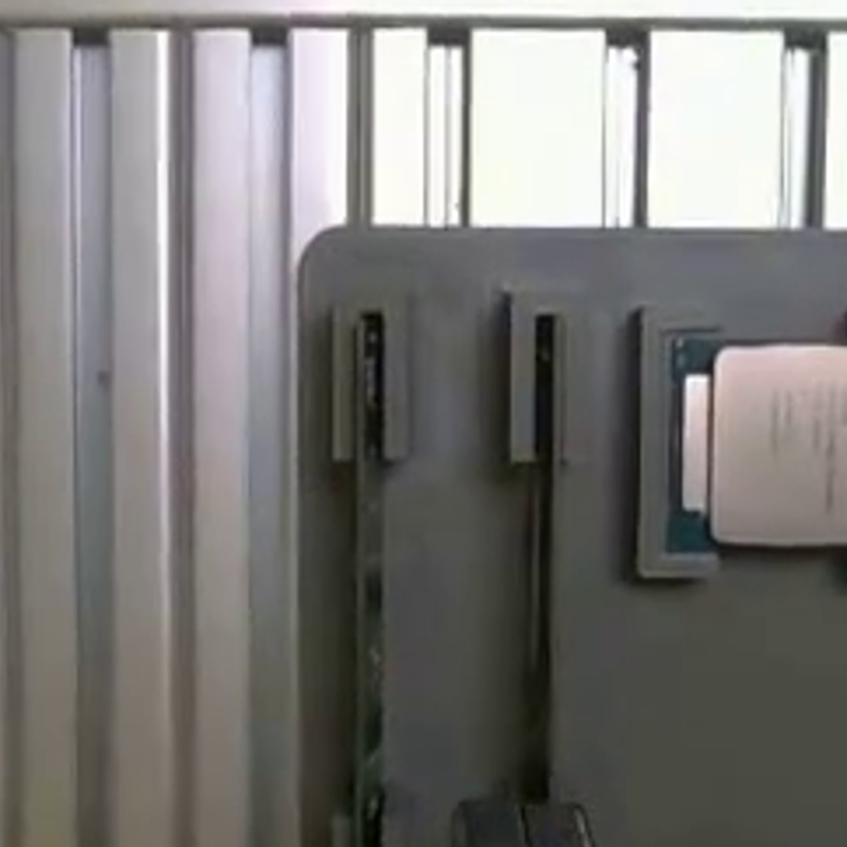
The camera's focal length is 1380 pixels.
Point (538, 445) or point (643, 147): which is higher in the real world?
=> Point (538, 445)
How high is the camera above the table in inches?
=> 12.3 inches
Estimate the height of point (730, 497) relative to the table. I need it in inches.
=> 0.9 inches
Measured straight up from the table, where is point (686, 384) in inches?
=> 0.8 inches
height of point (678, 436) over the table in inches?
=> 0.8 inches
